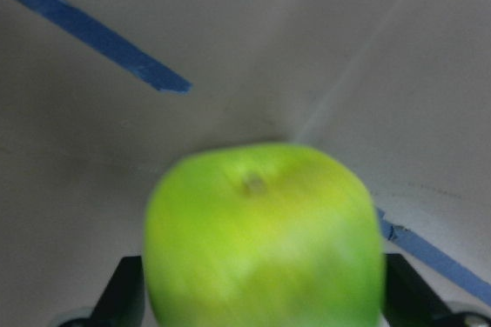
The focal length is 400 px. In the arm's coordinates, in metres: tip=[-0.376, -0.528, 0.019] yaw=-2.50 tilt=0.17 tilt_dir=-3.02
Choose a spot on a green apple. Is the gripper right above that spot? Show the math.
Green apple: at (264, 244)
Where the gripper would land: (259, 264)
Offset right in the picture ≈ -0.001 m
Offset up in the picture ≈ 0.017 m
Picture right, in the arm's axes = (cos(yaw), sin(yaw)) = (cos(-2.50), sin(-2.50)) = (-0.801, -0.598)
Picture up, in the arm's axes = (-sin(yaw), cos(yaw)) = (0.598, -0.801)
Move = offset right × picture right + offset up × picture up = -0.001 × (-0.801, -0.598) + 0.017 × (0.598, -0.801) = (0.011, -0.013) m
New position = tip + move = (-0.376, -0.528) + (0.011, -0.013) = (-0.365, -0.541) m
Distance to move = √(0.011² + (-0.013)²) = 0.017 m
Lined up (within 0.02 m)? 0.017 < 0.02, so yes
